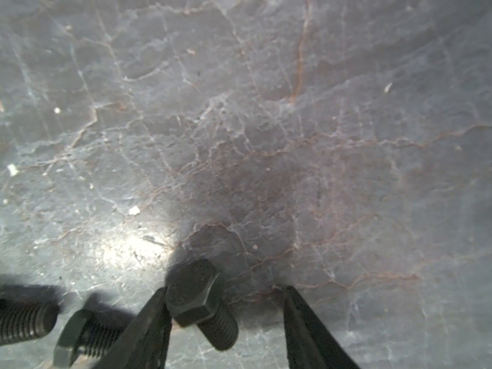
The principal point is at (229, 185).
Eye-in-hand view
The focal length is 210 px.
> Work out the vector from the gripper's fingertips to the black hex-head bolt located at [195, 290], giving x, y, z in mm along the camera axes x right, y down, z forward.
(-11, -10, -11)
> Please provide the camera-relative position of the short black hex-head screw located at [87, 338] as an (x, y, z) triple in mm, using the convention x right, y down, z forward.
(-59, 63, 90)
